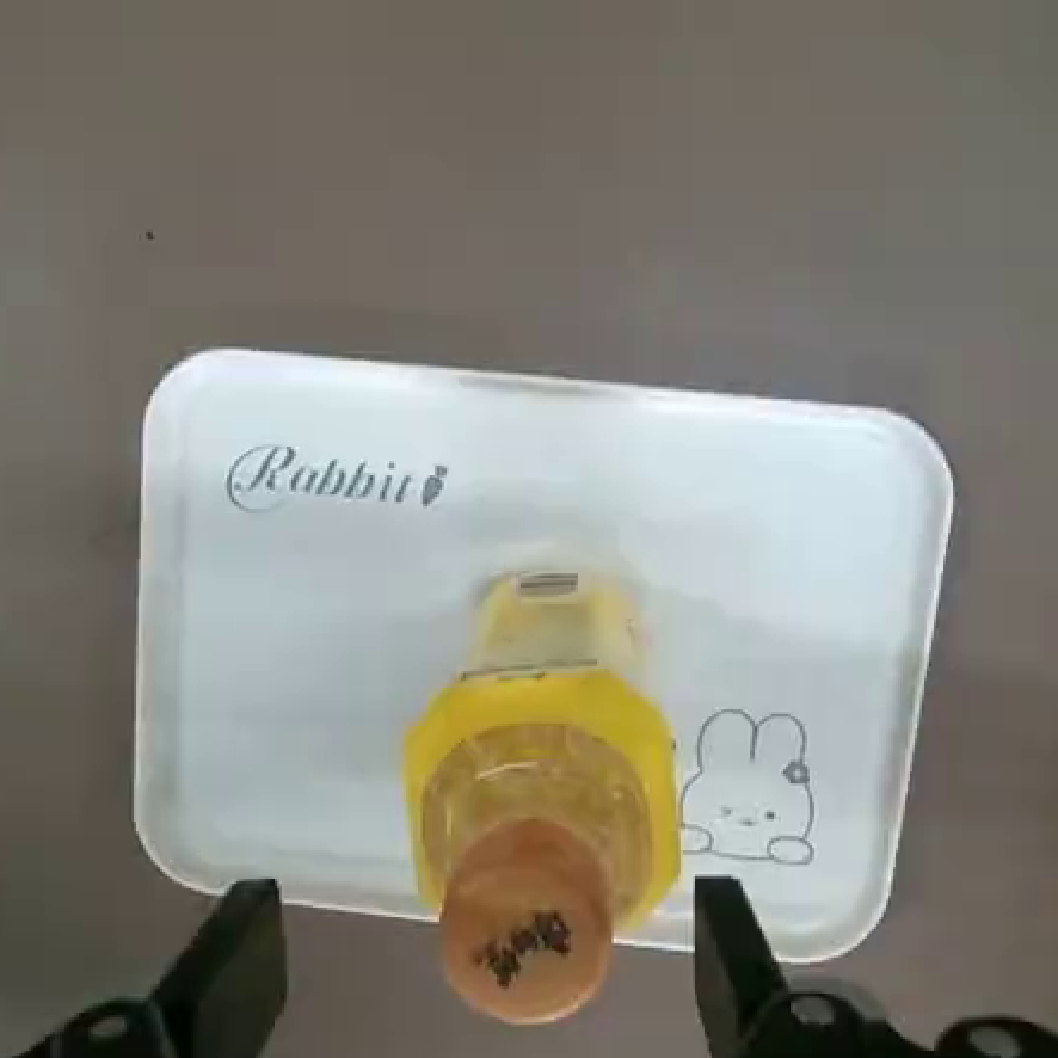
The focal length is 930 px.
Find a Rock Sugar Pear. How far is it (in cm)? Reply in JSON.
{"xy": [540, 801], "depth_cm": 17.2}
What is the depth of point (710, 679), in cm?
36.3
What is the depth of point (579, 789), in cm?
17.7
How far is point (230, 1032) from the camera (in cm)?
12.2
